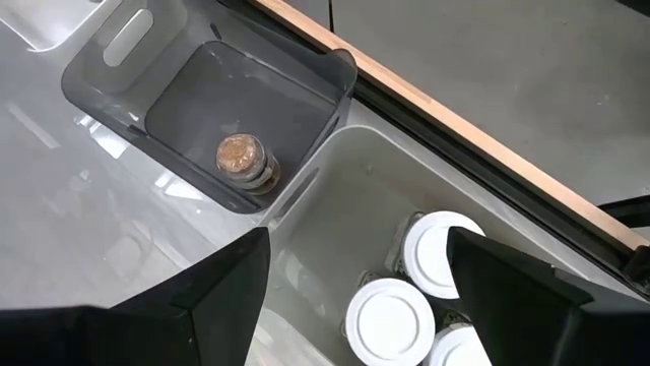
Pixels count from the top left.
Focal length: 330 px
how far to the grey bin @ (163, 70) from gripper tips in each direction
I need it in inches.

7.4 left; 1.8 up; 10.4 forward

